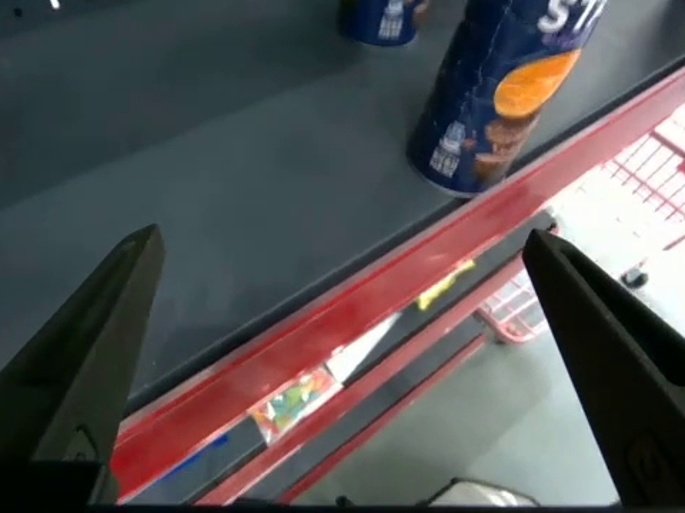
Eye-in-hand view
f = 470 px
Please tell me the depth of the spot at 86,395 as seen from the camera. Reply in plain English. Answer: It's roughly 7.7 cm from the lens.
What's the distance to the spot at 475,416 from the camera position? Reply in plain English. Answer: It's about 124.2 cm away.
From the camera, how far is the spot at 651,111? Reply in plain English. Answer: Approximately 41.2 cm.
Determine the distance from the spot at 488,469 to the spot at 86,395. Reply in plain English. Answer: Approximately 128.7 cm.
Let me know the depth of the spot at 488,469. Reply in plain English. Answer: Close to 118.5 cm.
